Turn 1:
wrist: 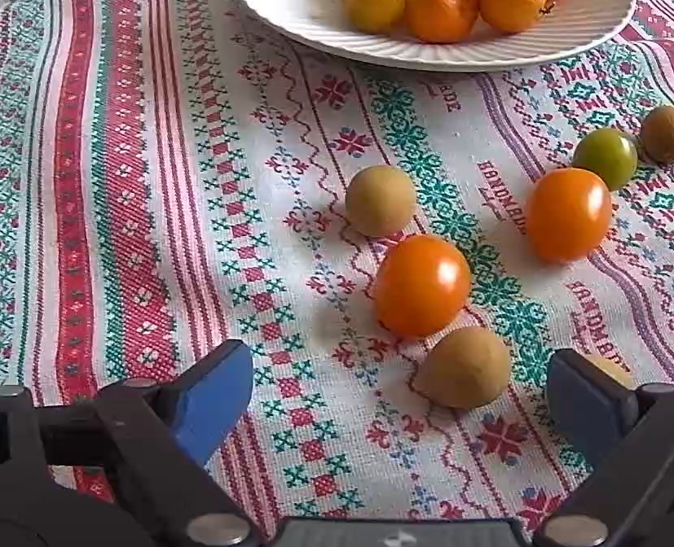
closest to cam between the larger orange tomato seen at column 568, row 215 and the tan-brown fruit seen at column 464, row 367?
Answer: The tan-brown fruit.
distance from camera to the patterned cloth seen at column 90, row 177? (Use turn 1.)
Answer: Approximately 23.8 centimeters.
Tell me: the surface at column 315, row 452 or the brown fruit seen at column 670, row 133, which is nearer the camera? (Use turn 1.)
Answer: The surface at column 315, row 452.
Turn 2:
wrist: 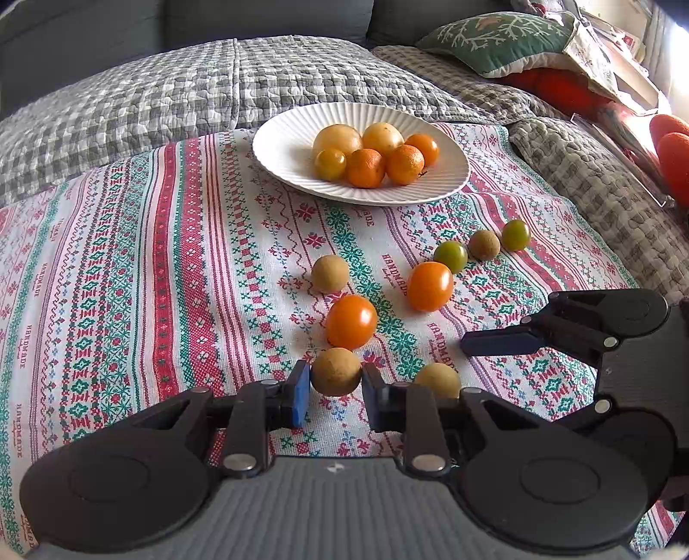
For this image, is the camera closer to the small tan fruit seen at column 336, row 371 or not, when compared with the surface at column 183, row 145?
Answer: Yes.
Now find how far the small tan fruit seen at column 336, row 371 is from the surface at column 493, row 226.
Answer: Approximately 23.4 centimeters.
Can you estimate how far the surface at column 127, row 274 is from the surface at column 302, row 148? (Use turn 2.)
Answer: Approximately 21.2 centimeters.
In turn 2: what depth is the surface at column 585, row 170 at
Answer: Approximately 32.8 centimeters.
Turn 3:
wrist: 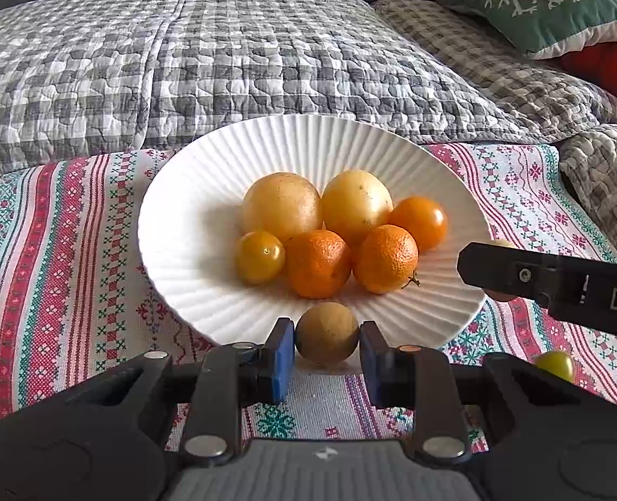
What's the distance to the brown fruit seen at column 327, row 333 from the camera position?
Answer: Approximately 14.3 centimeters.
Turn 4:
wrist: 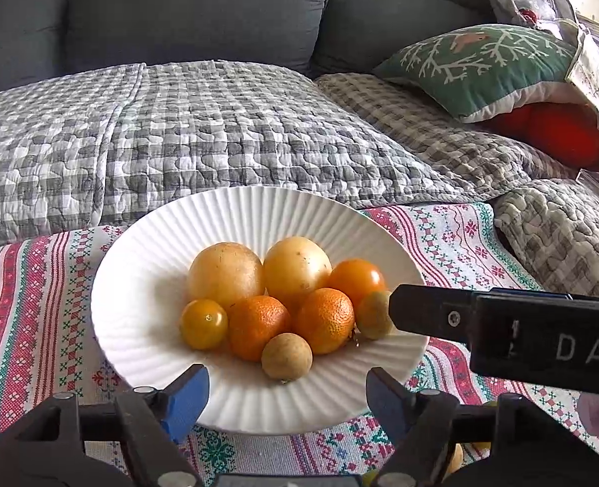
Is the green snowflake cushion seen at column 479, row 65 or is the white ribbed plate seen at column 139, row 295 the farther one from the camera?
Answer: The green snowflake cushion.
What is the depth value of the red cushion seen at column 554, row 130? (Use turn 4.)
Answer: Approximately 48.8 centimeters.
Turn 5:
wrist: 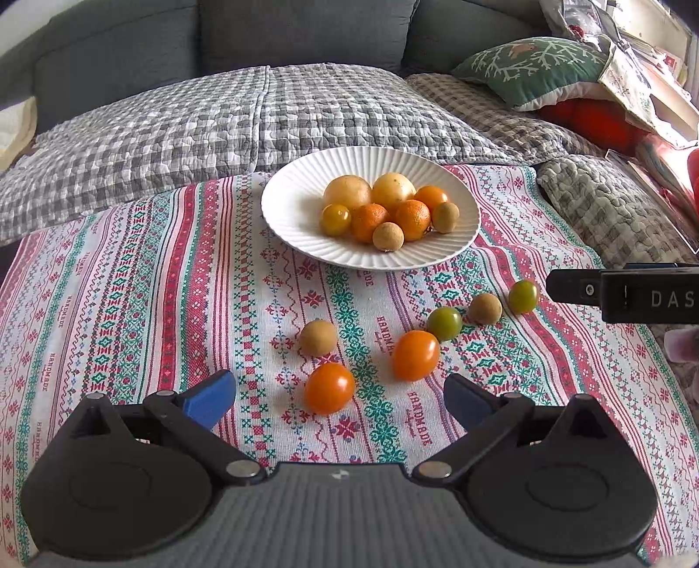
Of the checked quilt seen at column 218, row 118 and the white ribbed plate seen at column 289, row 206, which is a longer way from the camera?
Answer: The checked quilt.
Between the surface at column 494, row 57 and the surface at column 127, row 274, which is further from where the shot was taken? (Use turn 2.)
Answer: The surface at column 494, row 57.
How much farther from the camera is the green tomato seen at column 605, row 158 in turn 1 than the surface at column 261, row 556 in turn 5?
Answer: 18.6 centimeters.
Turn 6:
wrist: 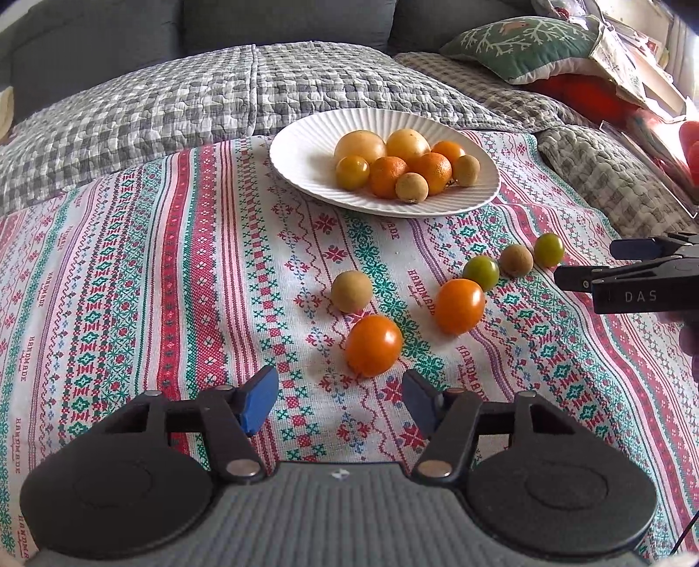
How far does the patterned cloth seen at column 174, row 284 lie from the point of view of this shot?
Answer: Approximately 20.9 centimeters.
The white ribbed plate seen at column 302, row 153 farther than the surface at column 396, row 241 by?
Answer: Approximately 4.0 centimeters.
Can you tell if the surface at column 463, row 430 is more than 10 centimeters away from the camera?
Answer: No.
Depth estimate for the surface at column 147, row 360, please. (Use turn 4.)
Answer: Approximately 17.9 centimeters.
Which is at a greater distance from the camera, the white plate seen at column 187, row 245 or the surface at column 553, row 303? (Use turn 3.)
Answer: The white plate seen at column 187, row 245.
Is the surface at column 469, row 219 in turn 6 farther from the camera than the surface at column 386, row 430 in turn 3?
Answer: Yes.
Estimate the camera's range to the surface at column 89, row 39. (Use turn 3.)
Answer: Approximately 32.3 centimeters.
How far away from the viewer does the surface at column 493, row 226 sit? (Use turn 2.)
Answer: Approximately 28.5 centimeters.
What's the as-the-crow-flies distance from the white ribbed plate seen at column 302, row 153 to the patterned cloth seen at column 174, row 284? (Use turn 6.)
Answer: Approximately 17.1 centimeters.
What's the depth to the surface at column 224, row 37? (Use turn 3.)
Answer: Approximately 36.3 centimeters.
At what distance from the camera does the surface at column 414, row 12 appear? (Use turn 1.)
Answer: Approximately 26.8 centimeters.
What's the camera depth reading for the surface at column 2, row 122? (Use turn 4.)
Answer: Approximately 34.9 centimeters.
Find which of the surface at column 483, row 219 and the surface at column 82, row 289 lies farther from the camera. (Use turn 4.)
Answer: The surface at column 483, row 219.
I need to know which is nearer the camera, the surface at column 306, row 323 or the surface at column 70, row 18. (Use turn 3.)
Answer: The surface at column 306, row 323.
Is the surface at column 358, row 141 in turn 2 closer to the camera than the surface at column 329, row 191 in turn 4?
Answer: Yes.
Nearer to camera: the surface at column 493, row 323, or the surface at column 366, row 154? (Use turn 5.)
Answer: The surface at column 493, row 323.
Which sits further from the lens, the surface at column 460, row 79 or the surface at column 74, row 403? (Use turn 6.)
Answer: The surface at column 460, row 79.
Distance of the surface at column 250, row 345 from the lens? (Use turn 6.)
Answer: Approximately 18.3 centimeters.
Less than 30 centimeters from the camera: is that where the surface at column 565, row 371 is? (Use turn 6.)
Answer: Yes.
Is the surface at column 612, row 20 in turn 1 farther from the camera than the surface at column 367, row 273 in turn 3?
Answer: Yes.
